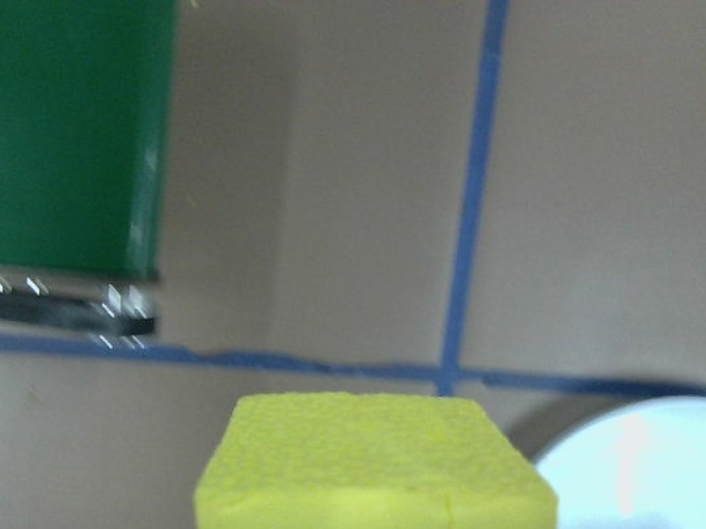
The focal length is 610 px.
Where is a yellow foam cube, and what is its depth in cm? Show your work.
Position in the image: (354, 511)
Edge pixels: (197, 510), (554, 510)
Span in pixels = 554 - 197 = 357 px
Real span ≈ 6.1 cm
Depth = focal length · real span / span in pixels = 610 · 6.1 / 357 = 10.4 cm
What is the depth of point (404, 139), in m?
0.295
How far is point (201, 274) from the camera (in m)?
0.302
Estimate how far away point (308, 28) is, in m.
0.282
